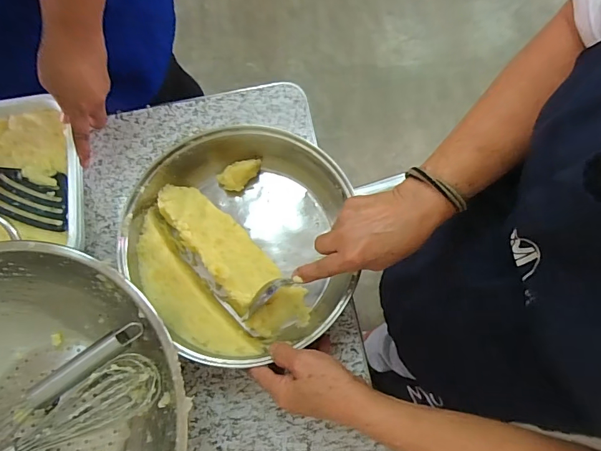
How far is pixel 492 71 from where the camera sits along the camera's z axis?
136.9cm

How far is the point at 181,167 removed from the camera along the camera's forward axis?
0.527 m

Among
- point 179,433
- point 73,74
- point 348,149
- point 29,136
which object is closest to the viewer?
point 179,433

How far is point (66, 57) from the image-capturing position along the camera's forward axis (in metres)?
0.451

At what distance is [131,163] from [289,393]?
376 mm

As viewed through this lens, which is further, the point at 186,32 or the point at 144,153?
the point at 186,32

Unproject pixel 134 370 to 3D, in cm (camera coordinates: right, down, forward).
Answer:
(-17.1, 15.0, 42.8)

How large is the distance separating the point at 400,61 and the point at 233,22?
598 millimetres

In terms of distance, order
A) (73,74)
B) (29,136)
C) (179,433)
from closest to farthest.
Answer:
(179,433) < (73,74) < (29,136)

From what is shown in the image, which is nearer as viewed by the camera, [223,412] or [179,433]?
[179,433]

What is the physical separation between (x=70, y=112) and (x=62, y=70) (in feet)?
0.221

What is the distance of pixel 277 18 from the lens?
1.442m

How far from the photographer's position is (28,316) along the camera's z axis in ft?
1.559

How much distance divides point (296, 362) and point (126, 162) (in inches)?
14.44

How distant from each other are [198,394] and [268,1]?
1.382 metres

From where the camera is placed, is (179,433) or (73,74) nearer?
(179,433)

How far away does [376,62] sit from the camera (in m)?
1.422

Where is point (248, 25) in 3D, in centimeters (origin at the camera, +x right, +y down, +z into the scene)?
(-17.9, -68.8, 142.5)

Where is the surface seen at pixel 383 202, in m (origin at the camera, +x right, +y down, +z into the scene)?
(0.079, -0.022, 0.391)

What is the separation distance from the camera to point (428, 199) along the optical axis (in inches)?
14.46

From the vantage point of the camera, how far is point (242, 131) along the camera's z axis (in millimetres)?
505

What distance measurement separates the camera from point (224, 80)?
1.376 metres

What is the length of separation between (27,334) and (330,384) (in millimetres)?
363
